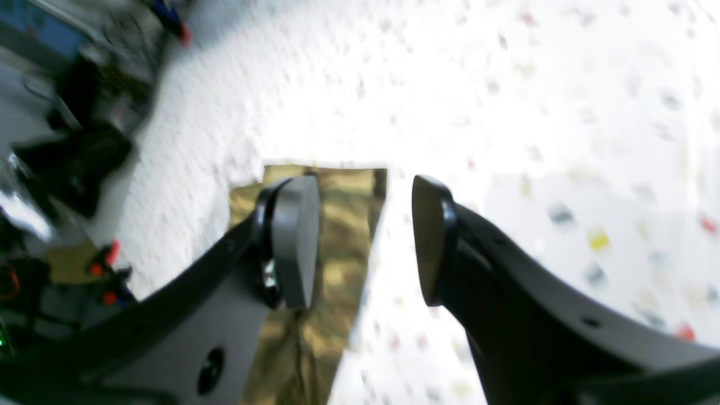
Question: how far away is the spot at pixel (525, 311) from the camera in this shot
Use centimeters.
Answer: 5.9cm

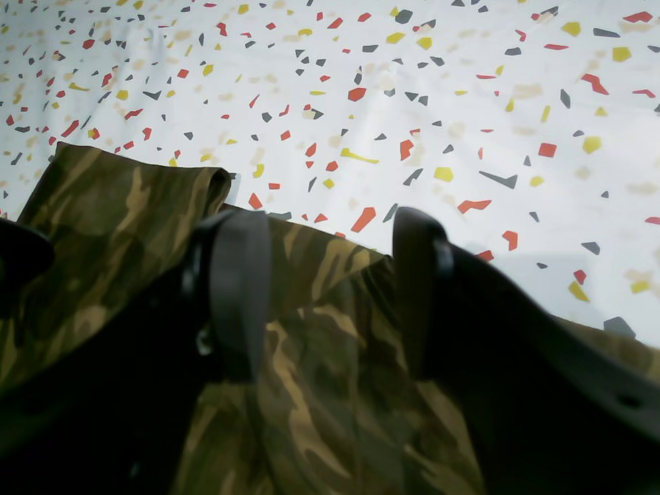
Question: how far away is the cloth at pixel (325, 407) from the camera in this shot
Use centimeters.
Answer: 22.4cm

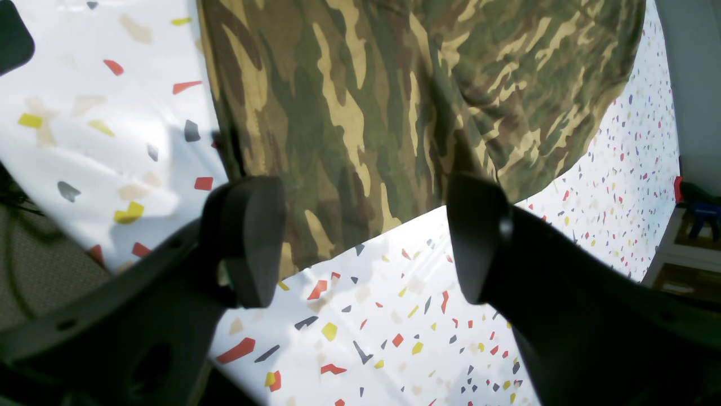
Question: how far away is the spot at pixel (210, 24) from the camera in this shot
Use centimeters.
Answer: 15.2cm

